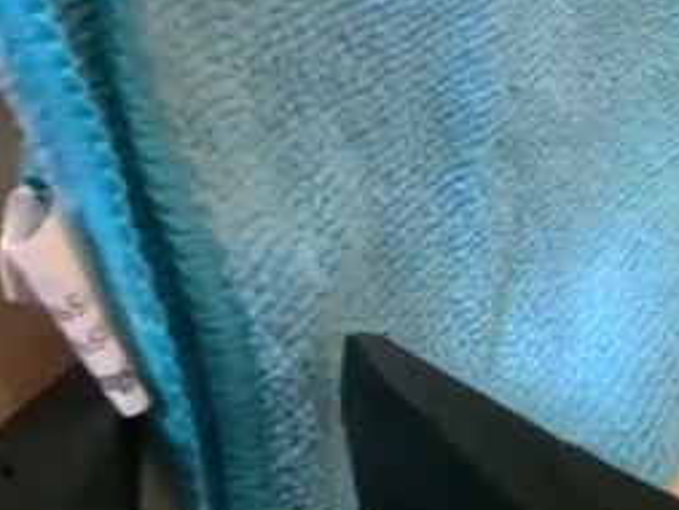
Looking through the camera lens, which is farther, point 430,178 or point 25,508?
point 430,178

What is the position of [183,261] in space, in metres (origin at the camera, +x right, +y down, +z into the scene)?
(-0.017, 0.001, 0.093)

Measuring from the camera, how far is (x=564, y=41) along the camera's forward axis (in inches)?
6.48

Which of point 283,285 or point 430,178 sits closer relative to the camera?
point 283,285

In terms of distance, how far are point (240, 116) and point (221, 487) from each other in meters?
0.042

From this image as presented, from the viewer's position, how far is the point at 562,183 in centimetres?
16.3

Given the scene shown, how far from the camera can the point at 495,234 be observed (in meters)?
0.143

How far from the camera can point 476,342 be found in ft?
0.452

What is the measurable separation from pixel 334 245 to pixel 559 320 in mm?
58

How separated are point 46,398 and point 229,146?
35 mm

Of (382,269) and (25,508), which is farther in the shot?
(382,269)

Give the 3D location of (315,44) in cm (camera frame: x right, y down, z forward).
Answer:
(-0.3, -2.7, 11.1)

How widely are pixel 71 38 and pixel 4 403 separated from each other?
0.037 meters

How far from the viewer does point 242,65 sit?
9.9 cm

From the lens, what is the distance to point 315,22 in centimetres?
11.0

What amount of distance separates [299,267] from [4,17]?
4.8 cm

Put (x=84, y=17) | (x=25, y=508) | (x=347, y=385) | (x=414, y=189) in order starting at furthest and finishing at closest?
(x=414, y=189) > (x=347, y=385) > (x=84, y=17) > (x=25, y=508)

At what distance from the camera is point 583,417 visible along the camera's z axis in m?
0.159

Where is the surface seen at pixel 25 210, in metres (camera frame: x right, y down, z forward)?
(-0.030, -0.004, 0.079)

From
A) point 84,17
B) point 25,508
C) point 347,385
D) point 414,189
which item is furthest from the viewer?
point 414,189

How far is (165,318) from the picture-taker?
0.294 ft

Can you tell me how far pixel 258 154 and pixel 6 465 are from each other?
4.9 cm

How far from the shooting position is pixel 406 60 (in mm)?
127
